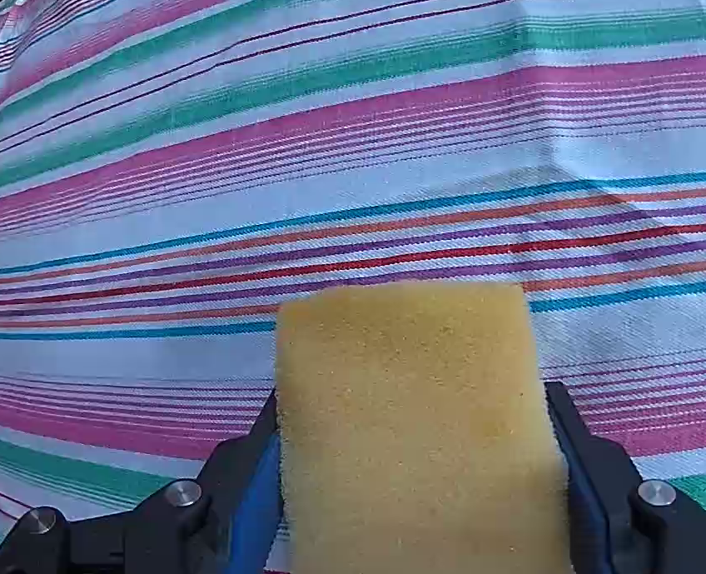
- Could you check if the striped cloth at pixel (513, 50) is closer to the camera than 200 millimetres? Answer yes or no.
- yes
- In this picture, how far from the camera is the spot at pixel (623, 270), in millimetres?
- 115 millimetres
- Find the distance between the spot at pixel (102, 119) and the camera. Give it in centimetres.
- 20.1 centimetres
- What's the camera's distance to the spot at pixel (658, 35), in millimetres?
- 121 millimetres
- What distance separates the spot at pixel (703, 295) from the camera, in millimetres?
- 105 millimetres
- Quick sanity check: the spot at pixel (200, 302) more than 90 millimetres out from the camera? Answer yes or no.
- yes
